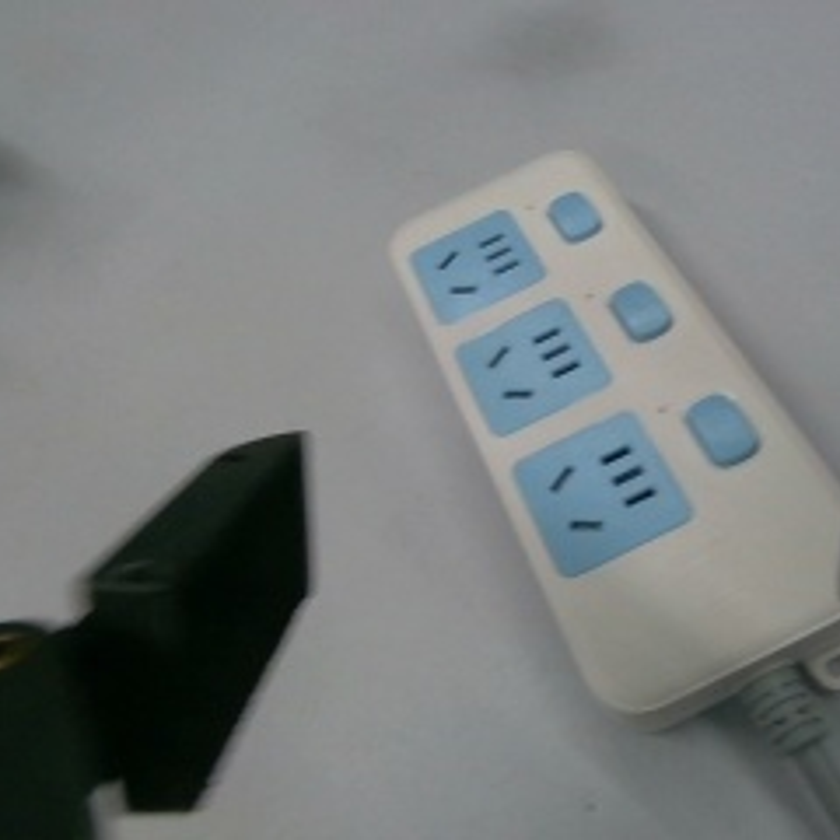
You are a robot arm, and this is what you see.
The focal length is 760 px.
The range from the camera to the blue button seen at (719, 421) is 18.2 cm.
A grasp on the power strip requires a jaw opening of about 6.9 cm.
The power strip seen at (677, 502) lies at a distance from the blue button seen at (719, 421) of about 2.3 cm.
